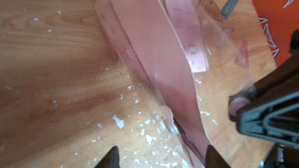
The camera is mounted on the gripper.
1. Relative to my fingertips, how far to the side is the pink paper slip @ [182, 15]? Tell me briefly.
Best guess: 5 cm right.
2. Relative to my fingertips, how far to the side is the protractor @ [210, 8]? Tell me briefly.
Best guess: 14 cm right.
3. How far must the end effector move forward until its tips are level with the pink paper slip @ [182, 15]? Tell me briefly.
Around 26 cm forward.
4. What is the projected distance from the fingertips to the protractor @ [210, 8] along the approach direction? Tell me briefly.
Around 35 cm forward.
